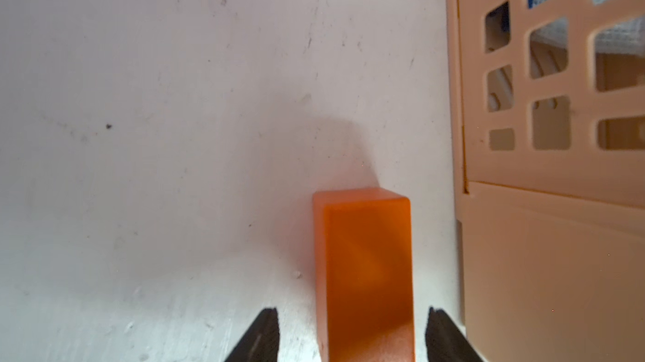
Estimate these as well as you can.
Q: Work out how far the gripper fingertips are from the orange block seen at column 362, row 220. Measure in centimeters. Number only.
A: 3.1
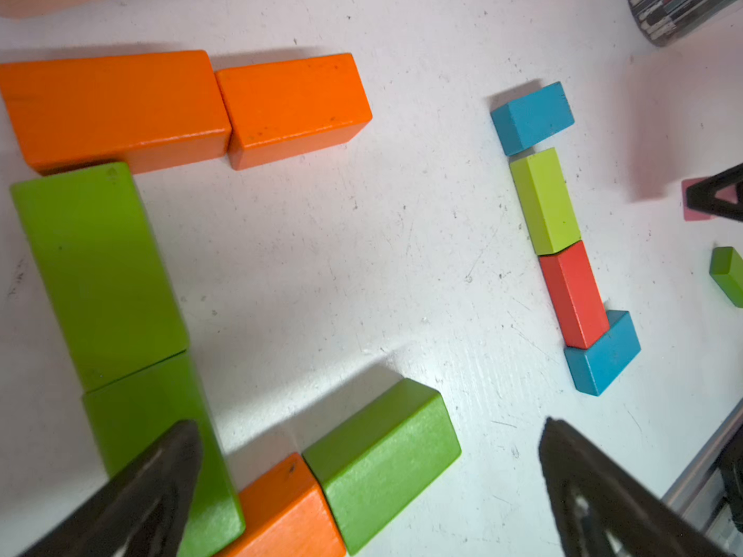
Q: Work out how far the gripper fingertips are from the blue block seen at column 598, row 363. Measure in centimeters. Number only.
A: 20.1
